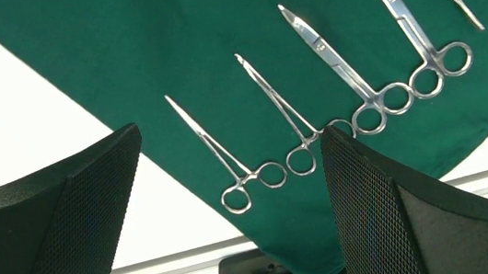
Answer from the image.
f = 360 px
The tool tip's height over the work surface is 13 cm.
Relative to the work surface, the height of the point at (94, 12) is 0 cm.
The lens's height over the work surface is 26 cm.
